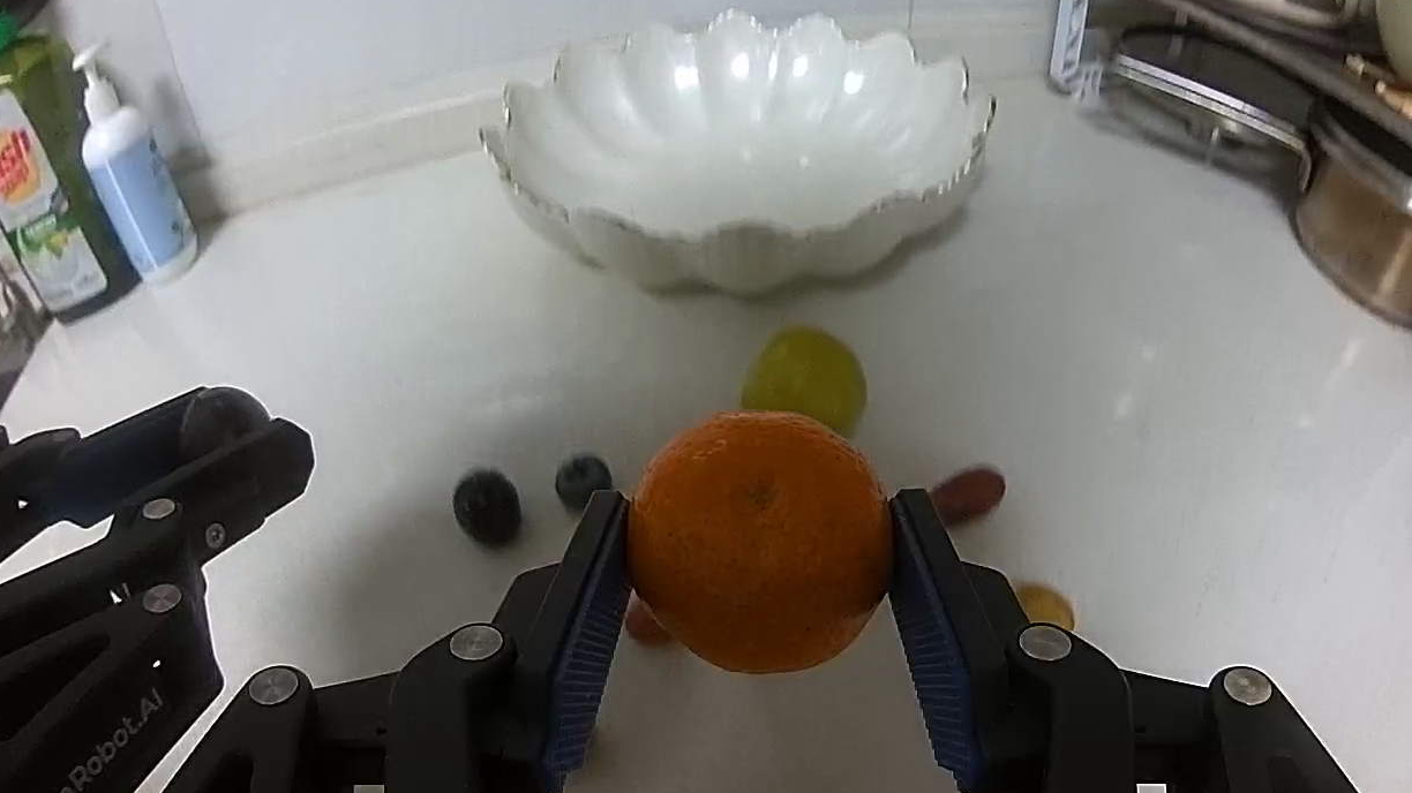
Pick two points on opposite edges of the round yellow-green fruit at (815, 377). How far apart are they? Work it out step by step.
Real size ≈ 4.4 cm
Edges: (753, 361), (867, 392)
Size in the image = √((867 − 753)² + (392 − 361)²) = 118 px
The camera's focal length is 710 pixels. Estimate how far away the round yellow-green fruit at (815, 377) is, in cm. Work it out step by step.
Depth = focal length × real size / size in the image = 710 × 4.4 / 118 = 26.5 cm
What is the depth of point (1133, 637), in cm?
20.8
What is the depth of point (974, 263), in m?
0.37
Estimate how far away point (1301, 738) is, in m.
0.05
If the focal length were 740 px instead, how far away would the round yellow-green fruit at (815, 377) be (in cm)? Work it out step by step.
Depth = focal length × real size / size in the image = 740 × 4.4 / 118 = 27.6 cm
